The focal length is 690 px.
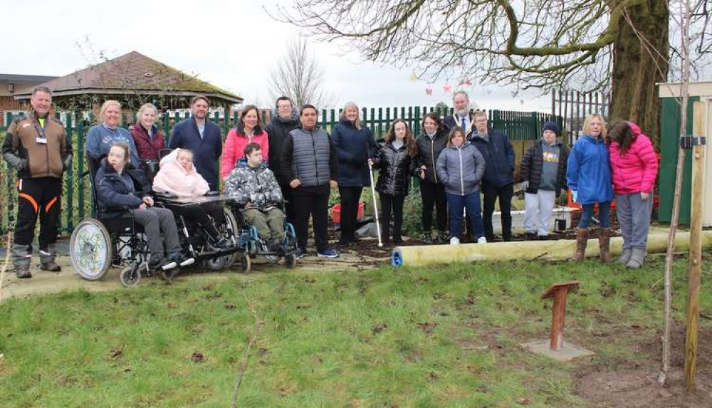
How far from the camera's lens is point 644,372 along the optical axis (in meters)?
4.07

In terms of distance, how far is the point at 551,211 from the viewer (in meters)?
8.68

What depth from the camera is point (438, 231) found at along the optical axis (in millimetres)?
8867

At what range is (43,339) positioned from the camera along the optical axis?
4.55 metres

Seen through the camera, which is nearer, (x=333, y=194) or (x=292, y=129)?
(x=292, y=129)

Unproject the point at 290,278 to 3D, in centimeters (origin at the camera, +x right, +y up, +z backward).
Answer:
(-61, -69, -638)

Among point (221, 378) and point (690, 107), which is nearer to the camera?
point (221, 378)

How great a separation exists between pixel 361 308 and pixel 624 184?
10.8 ft

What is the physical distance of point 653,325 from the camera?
16.6 feet

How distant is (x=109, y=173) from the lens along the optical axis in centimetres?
620

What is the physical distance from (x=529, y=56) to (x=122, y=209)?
8418mm

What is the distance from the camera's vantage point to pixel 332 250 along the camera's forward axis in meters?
7.82

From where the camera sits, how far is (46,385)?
379 centimetres

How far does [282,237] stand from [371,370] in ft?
10.5

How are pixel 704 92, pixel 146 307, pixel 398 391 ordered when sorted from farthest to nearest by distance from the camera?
1. pixel 704 92
2. pixel 146 307
3. pixel 398 391

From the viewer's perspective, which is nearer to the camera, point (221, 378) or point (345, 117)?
point (221, 378)

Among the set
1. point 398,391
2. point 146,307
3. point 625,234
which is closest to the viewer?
point 398,391

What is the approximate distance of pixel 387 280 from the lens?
6.23 metres

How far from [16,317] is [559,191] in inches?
257

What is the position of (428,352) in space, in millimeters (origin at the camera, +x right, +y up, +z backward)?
(454, -935, -4309)

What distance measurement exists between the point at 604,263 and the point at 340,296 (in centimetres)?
308

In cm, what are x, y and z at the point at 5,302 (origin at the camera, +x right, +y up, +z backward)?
(-278, -78, -543)

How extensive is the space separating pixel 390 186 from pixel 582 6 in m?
5.05
